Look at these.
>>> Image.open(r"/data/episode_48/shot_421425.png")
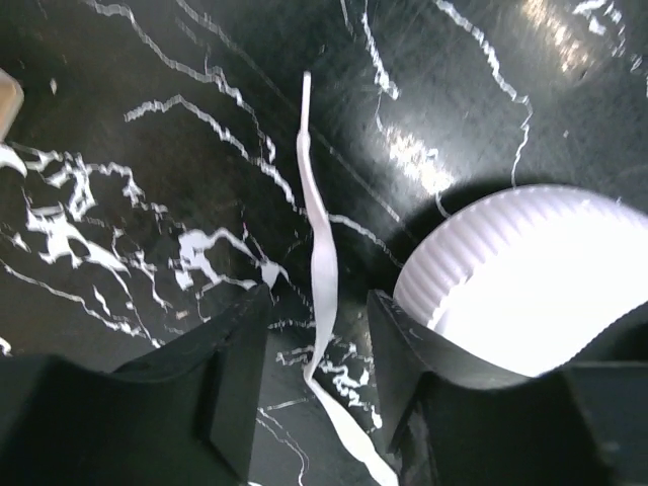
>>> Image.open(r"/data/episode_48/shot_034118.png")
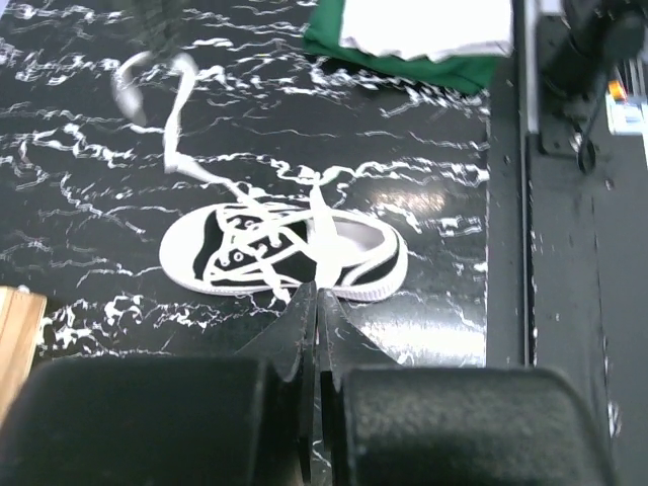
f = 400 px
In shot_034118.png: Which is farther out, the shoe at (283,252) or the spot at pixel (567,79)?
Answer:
The spot at pixel (567,79).
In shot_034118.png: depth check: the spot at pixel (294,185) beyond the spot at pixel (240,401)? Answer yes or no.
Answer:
Yes.
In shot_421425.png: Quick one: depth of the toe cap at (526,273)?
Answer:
11.0 cm.
